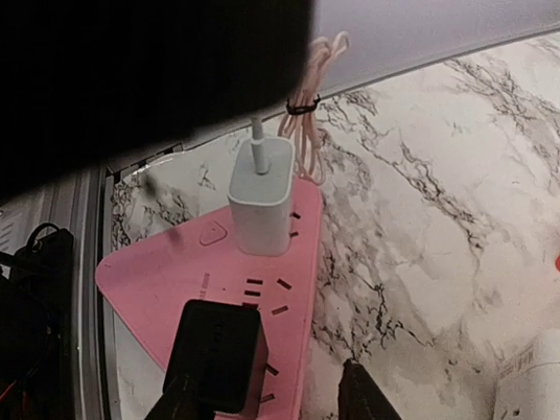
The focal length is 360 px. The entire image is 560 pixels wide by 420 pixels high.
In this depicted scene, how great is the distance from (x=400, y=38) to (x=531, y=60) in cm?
15.6

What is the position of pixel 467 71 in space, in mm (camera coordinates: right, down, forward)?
(180, -130, 296)

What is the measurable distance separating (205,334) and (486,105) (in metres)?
0.28

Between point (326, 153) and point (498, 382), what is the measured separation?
19.3 centimetres

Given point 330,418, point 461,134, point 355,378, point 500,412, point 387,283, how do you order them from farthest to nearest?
1. point 461,134
2. point 387,283
3. point 330,418
4. point 500,412
5. point 355,378

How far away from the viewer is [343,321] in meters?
0.18

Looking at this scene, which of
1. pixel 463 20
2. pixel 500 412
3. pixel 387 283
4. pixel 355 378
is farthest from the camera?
pixel 463 20

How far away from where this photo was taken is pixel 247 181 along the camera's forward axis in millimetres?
157

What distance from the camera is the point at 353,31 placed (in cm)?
36.2

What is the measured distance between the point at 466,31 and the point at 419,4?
0.297 feet

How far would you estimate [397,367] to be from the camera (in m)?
0.16

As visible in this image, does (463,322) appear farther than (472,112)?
No

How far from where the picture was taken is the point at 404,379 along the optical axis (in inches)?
6.20

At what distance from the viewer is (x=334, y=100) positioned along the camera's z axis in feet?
1.00

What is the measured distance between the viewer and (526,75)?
27.8 cm

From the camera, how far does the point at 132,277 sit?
0.17 m

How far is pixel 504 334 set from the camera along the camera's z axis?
157 millimetres

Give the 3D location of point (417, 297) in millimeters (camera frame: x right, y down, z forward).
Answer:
(75, 47, 183)

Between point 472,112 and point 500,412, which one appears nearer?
point 500,412

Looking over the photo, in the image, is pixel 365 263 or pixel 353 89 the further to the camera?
pixel 353 89

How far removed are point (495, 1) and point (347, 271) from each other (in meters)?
0.43

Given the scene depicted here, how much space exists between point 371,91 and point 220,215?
19.0 centimetres

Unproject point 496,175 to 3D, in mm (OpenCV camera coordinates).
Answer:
(151, -24, 219)
